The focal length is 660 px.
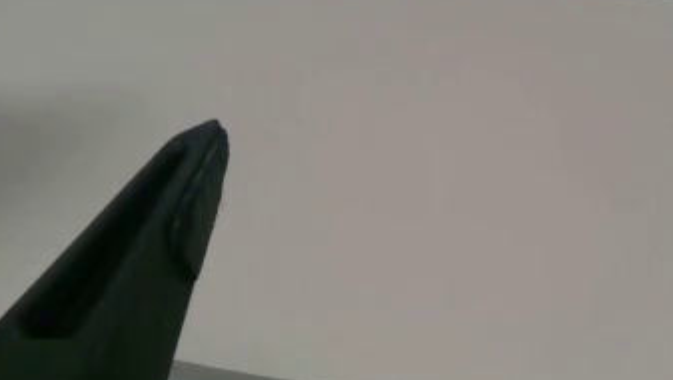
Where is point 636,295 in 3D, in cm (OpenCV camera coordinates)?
(16.3, 5.8, 33.6)

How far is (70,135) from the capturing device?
0.49 m

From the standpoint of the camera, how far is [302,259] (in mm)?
377

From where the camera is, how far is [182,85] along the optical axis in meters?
0.53

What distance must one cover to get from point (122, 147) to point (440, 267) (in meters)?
0.24

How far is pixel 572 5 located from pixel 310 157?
37.3 cm

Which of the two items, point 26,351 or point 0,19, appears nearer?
point 26,351

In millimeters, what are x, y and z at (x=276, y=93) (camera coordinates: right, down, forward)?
(-44, -75, 513)

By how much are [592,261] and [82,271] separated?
0.32 metres

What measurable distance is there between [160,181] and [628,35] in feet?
1.94

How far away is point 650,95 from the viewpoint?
0.50 meters

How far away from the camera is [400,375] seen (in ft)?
1.04

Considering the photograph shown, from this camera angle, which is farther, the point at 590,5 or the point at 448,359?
the point at 590,5

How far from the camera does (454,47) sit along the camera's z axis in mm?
573

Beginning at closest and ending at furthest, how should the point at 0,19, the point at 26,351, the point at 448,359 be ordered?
1. the point at 26,351
2. the point at 448,359
3. the point at 0,19

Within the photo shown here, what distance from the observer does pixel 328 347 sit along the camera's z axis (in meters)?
0.33

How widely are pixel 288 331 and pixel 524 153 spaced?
0.21 m

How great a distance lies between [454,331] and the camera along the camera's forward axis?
1.086 feet

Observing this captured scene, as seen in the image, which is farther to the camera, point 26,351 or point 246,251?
point 246,251

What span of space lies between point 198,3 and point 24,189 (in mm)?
289

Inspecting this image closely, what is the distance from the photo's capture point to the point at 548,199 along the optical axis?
1.316 ft

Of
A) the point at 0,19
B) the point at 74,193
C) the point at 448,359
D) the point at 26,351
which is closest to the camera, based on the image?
the point at 26,351

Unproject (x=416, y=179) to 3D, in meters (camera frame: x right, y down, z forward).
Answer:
(0.053, -0.007, 0.422)
